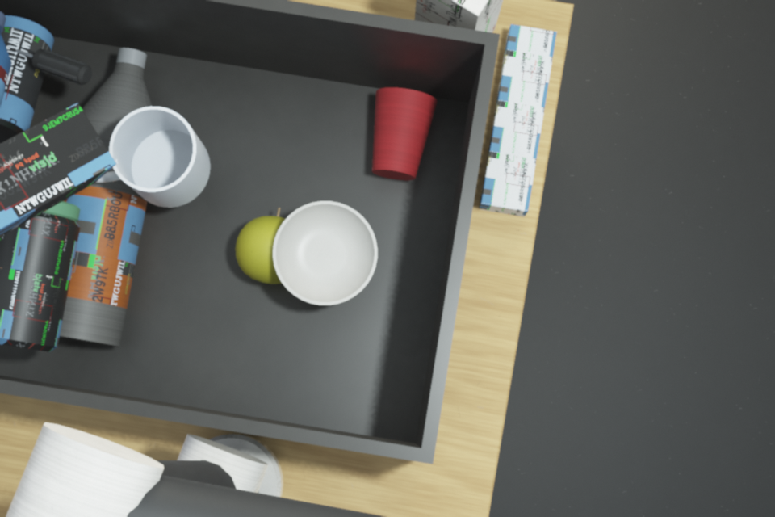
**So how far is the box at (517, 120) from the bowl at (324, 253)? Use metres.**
Estimated: 0.25 m.

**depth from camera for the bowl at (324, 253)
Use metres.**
Looks like 1.29 m.

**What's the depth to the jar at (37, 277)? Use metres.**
I'd estimate 1.19 m.

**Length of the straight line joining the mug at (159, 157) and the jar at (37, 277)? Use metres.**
roughly 0.18 m

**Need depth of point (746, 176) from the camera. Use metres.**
2.30 m.

